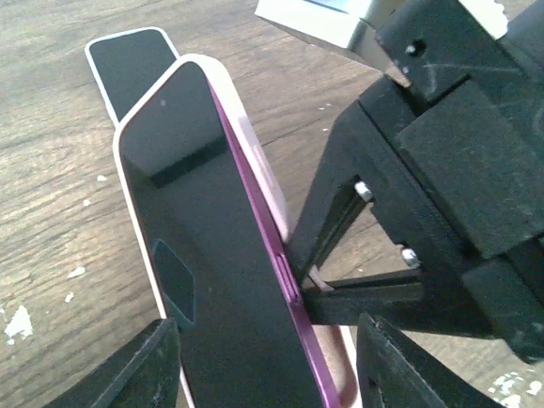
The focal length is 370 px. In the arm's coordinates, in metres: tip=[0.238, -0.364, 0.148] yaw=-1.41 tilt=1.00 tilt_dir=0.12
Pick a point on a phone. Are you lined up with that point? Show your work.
Phone: at (129, 60)
Where the gripper would land if lowered vertically: (261, 368)
Error right in the image ≈ -0.117 m
Error up in the image ≈ 0.267 m
Image right, in the arm's axes = (cos(yaw), sin(yaw)) = (cos(-1.41), sin(-1.41)) = (0.160, -0.987)
Image up, in the arm's axes = (-sin(yaw), cos(yaw)) = (0.987, 0.160)
Move = error right × image right + error up × image up = -0.117 × (0.160, -0.987) + 0.267 × (0.987, 0.160) = (0.245, 0.158) m
New position = tip + move = (0.238, -0.364) + (0.245, 0.158) = (0.483, -0.206) m
Distance to move = √(0.245² + 0.158²) = 0.292 m
Lined up (within 0.02 m)? 0.292 ≥ 0.02, so no
